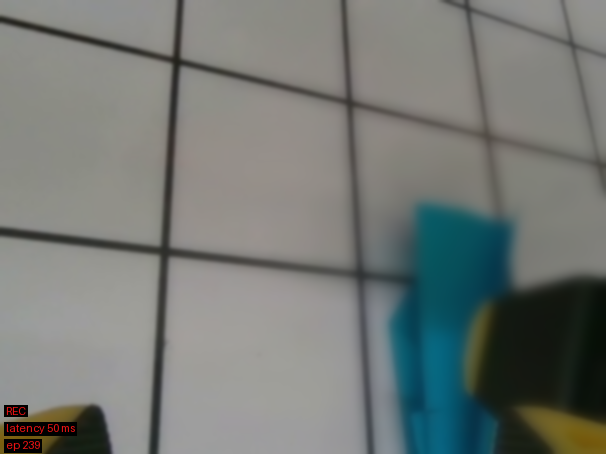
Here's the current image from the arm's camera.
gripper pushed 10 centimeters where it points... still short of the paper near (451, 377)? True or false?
true
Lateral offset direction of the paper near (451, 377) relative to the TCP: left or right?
right
